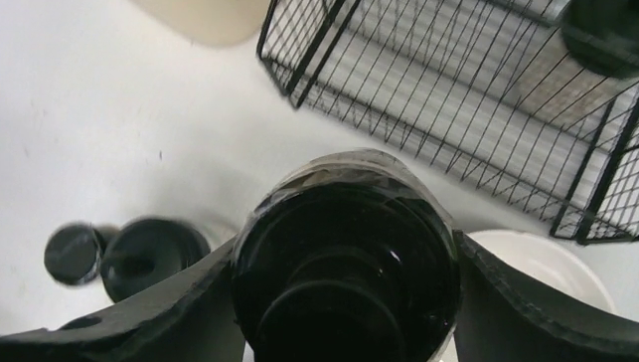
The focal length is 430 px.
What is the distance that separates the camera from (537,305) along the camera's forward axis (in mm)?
79

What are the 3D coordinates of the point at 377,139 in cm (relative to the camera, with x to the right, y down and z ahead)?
(5.1, -3.6, 37.7)

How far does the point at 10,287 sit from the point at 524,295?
0.45 metres

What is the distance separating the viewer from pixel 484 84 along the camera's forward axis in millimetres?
367

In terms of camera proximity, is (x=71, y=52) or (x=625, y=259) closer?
(x=625, y=259)

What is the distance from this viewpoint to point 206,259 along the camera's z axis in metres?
0.12

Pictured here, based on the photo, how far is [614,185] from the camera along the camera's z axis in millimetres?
338

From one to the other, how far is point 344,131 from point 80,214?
0.25 meters

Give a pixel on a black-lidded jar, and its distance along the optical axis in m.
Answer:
[629,16], 0.218 m

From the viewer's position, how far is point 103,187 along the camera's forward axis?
0.40m

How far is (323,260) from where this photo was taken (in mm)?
94

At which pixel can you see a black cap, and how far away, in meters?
[346,294], 0.079 meters

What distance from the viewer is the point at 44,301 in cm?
39.1

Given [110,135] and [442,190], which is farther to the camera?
[110,135]

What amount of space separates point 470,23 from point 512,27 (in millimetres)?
36

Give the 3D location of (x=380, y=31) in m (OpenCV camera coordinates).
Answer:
(0.055, -0.135, 0.385)

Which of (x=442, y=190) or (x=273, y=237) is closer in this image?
(x=273, y=237)

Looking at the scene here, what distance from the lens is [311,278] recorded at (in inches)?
3.47

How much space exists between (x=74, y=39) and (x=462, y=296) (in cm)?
45.1
